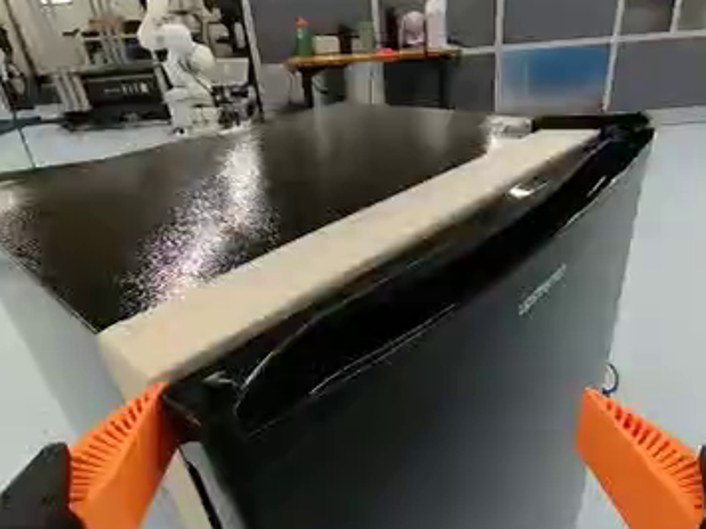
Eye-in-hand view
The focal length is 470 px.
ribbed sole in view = No
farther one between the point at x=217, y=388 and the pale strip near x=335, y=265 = pale strip near x=335, y=265
